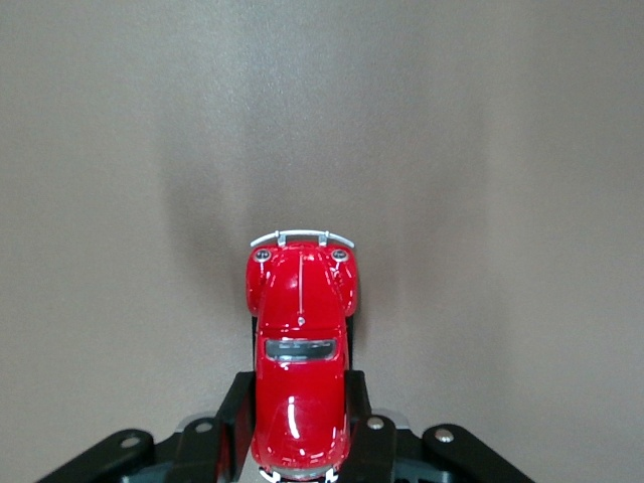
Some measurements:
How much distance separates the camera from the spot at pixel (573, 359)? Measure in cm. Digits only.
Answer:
18.4
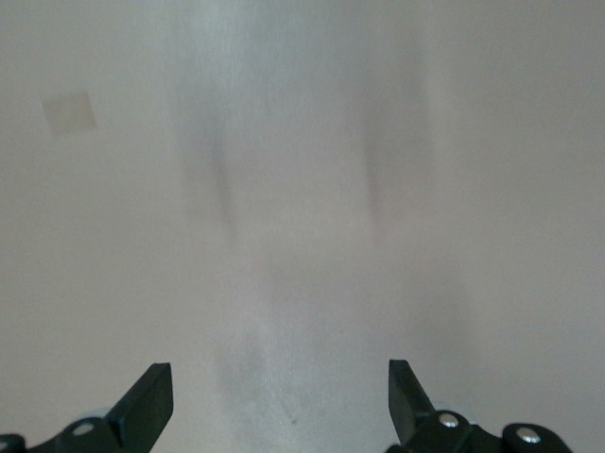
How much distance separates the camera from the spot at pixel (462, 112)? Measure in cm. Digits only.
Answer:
23.1
